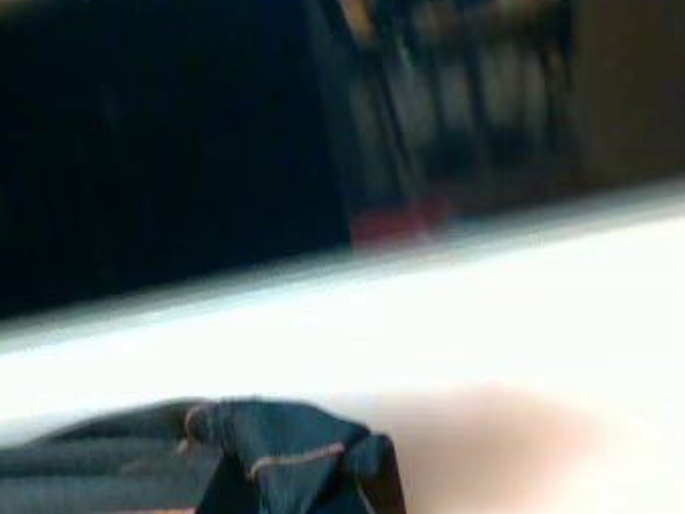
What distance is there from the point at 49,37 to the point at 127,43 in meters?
0.05

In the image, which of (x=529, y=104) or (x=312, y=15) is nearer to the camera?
(x=312, y=15)

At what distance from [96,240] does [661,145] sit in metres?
0.40

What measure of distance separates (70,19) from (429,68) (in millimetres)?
234

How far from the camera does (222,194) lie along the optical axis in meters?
0.45

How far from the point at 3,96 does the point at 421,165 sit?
0.28m

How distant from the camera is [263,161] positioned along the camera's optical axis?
44.5cm

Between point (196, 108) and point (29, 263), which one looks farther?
point (29, 263)

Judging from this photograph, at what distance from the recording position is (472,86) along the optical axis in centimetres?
43.6

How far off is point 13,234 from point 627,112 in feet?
1.42

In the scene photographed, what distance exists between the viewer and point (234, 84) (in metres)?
0.42

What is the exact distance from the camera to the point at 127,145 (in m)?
0.43

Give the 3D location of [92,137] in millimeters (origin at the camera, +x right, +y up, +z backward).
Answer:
(-169, 81, -430)

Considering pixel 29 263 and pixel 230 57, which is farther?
pixel 29 263

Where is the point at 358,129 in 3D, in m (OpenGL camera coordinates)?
(0.010, 0.086, -0.442)

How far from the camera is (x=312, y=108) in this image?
1.421 ft

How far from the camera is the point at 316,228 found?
46.9 cm

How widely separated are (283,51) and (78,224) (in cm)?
18.9

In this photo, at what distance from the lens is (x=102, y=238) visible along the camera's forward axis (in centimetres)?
46.0

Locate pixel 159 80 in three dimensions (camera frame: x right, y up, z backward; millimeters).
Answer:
(-120, 116, -419)

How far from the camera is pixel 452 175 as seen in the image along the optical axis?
0.46 m
